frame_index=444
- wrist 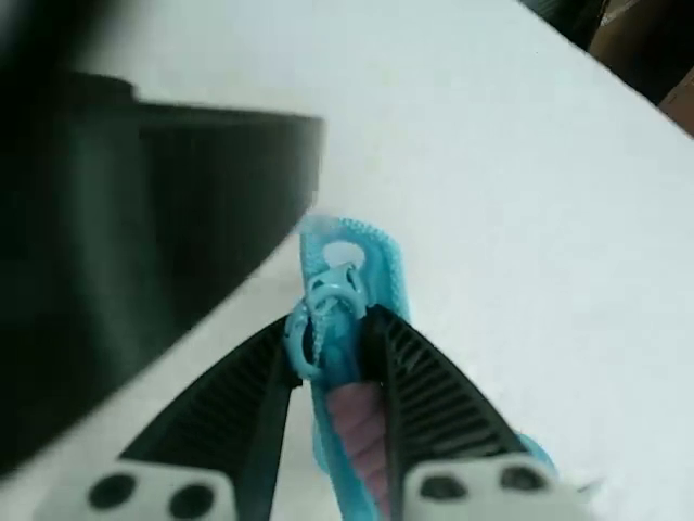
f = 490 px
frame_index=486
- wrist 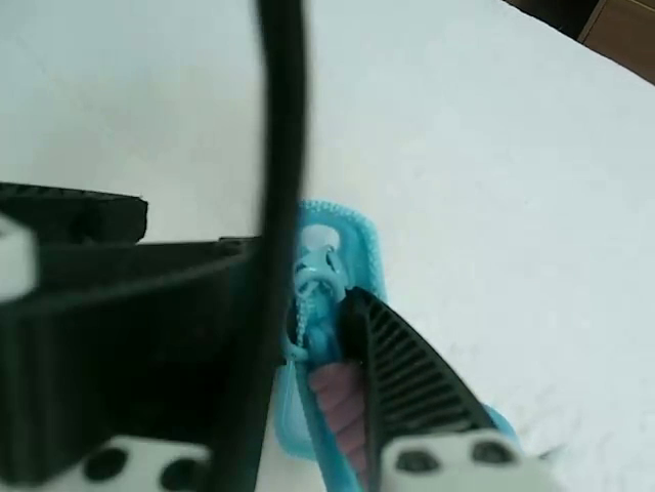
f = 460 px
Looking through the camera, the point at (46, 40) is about 32.3 cm away.
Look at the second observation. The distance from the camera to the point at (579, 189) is 28.2 cm.
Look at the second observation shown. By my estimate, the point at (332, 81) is 30.4 cm from the camera.
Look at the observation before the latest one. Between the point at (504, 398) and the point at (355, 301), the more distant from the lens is the point at (504, 398).
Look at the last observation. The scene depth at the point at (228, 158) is 30.0 cm.
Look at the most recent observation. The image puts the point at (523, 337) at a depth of 27.1 cm.
